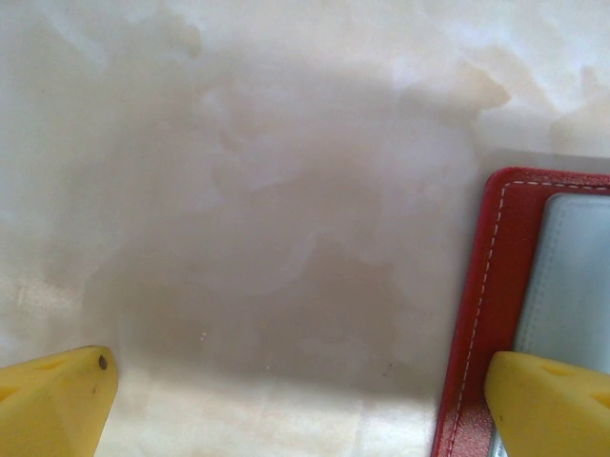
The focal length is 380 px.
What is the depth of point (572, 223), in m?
0.083
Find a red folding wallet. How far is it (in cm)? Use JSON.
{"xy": [518, 192], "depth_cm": 8.6}
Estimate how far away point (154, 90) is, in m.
0.084
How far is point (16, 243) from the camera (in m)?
0.091
